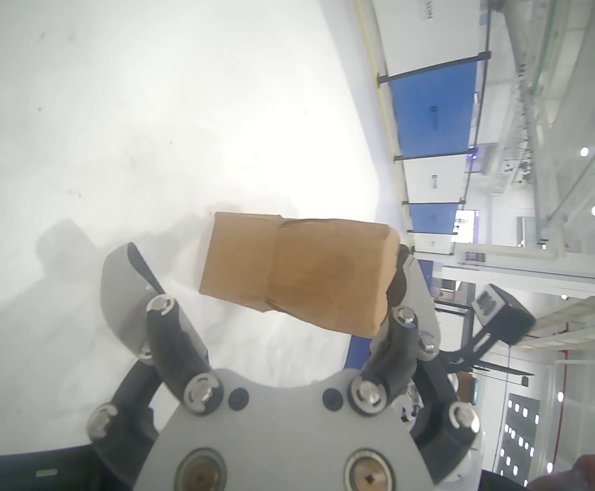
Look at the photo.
Need the closer of the spot at pixel 267,112 and the spot at pixel 67,187 to the camera.
=> The spot at pixel 67,187.
Need the closer of the spot at pixel 386,64 and the spot at pixel 164,251 to the camera.
=> The spot at pixel 164,251.
Need the closer of the spot at pixel 449,267 and the spot at pixel 256,341 to the camera.
=> The spot at pixel 256,341.
Looking at this photo, what's the depth of the spot at pixel 163,422 (mm)? Roughly is fine.
=> 188 mm.
